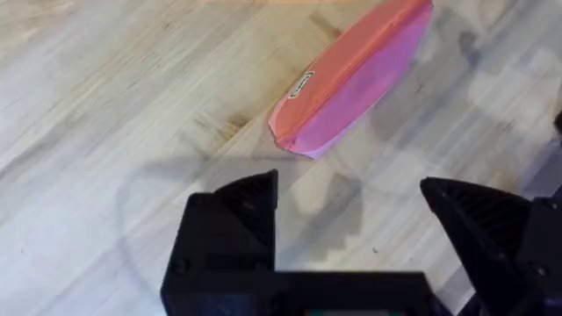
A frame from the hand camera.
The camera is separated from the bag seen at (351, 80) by 308 mm.
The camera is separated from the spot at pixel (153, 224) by 352 mm.
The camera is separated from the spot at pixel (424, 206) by 411 mm.
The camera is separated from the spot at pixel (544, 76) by 457 mm.
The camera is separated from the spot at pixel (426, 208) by 411 mm.
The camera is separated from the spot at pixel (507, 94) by 444 mm.
